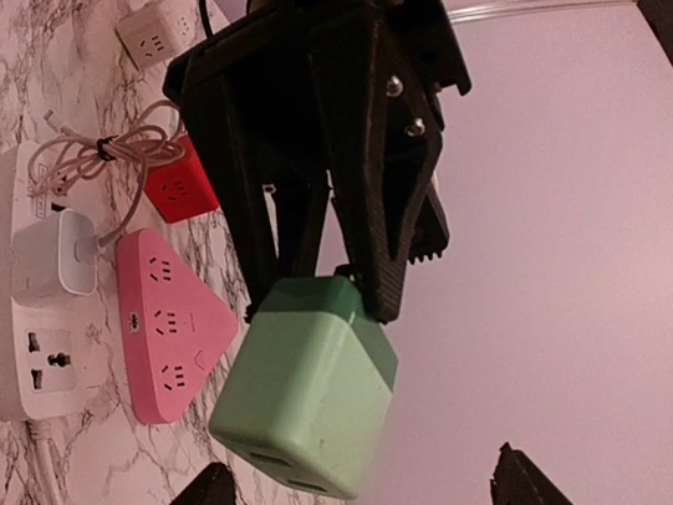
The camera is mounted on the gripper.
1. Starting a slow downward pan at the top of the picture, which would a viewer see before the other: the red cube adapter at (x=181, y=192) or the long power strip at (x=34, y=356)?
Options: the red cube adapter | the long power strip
the red cube adapter
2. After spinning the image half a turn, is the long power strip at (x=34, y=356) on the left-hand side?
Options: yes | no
no
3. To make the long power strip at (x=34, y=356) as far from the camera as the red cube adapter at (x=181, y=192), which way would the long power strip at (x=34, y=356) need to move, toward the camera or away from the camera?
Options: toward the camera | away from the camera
away from the camera
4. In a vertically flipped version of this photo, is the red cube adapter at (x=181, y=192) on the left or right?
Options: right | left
left
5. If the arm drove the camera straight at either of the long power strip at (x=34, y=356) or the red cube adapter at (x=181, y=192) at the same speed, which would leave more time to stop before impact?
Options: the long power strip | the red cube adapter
the red cube adapter
